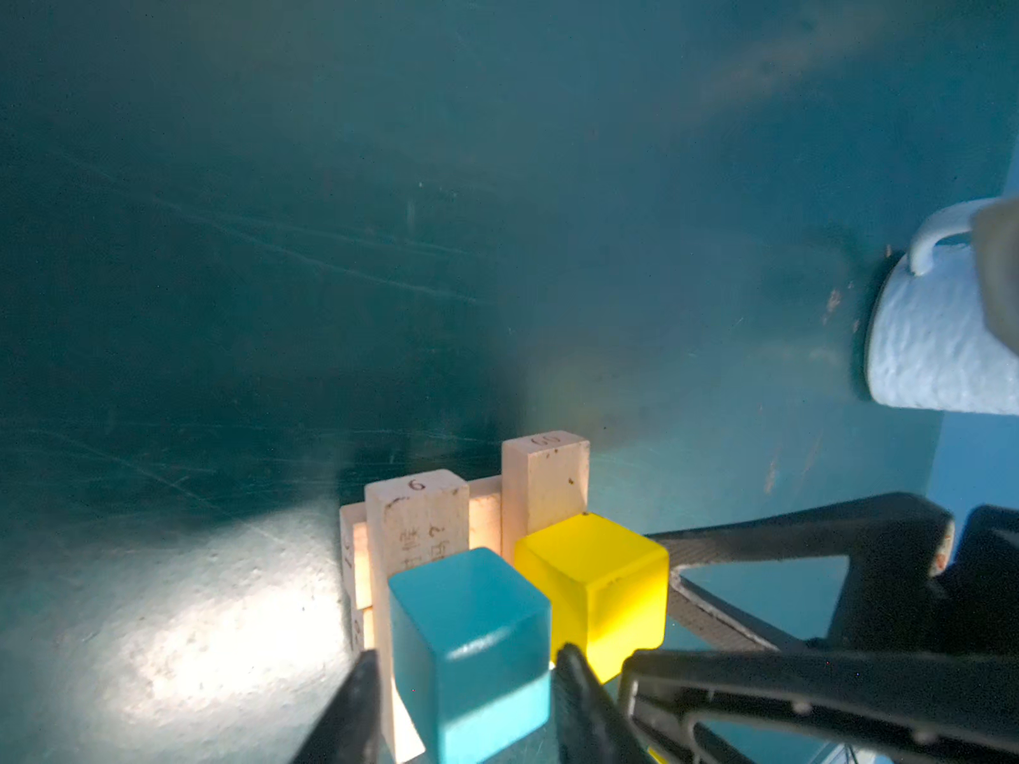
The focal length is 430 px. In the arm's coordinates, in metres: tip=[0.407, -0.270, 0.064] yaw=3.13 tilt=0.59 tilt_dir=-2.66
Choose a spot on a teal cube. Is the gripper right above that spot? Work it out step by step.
Teal cube: pixel (471, 635)
Where the gripper would land: (463, 669)
Offset right in the image ≈ 0.000 m
Offset up in the image ≈ 0.010 m
Image right, in the arm's axes = (cos(yaw), sin(yaw)) = (cos(3.13), sin(3.13)) = (-1.000, 0.012)
Image up, in the arm's axes = (-sin(yaw), cos(yaw)) = (-0.012, -1.000)
Move = offset right × image right + offset up × image up = 0.000 × (-1.000, 0.012) + 0.010 × (-0.012, -1.000) = (0.000, -0.010) m
Goal = tip + move = (0.407, -0.270) + (0.000, -0.010) = (0.407, -0.280) m
Length of the move = √(0.000² + (-0.010)²) = 0.010 m
Lined up (within 0.02 m)? 0.010 < 0.02, so yes
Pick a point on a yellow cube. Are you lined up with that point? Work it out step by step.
Yellow cube: pixel (592, 580)
Where the gripper would land: (463, 669)
Offset right in the image ≈ 0.035 m
Offset up in the image ≈ 0.011 m
Image right, in the arm's axes = (cos(yaw), sin(yaw)) = (cos(3.13), sin(3.13)) = (-1.000, 0.012)
Image up, in the arm's axes = (-sin(yaw), cos(yaw)) = (-0.012, -1.000)
Move = offset right × image right + offset up × image up = 0.035 × (-1.000, 0.012) + 0.011 × (-0.012, -1.000) = (-0.035, -0.011) m
Goal = tip + move = (0.407, -0.270) + (-0.035, -0.011) = (0.372, -0.281) m
Length of the move = √((-0.035)² + (-0.011)²) = 0.037 m
Lined up (within 0.02 m)? 0.037 ≥ 0.02, so no
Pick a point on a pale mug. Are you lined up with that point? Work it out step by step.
Pale mug: pixel (949, 345)
Where the gripper would land: (463, 669)
Offset right in the image ≈ 0.334 m
Offset up in the image ≈ 0.062 m
Image right, in the arm's axes = (cos(yaw), sin(yaw)) = (cos(3.13), sin(3.13)) = (-1.000, 0.012)
Image up, in the arm's axes = (-sin(yaw), cos(yaw)) = (-0.012, -1.000)
Move = offset right × image right + offset up × image up = 0.334 × (-1.000, 0.012) + 0.062 × (-0.012, -1.000) = (-0.335, -0.058) m
Goal = tip + move = (0.407, -0.270) + (-0.335, -0.058) = (0.072, -0.328) m
Length of the move = √((-0.335)² + (-0.058)²) = 0.340 m
Lined up (within 0.02 m)? 0.340 ≥ 0.02, so no
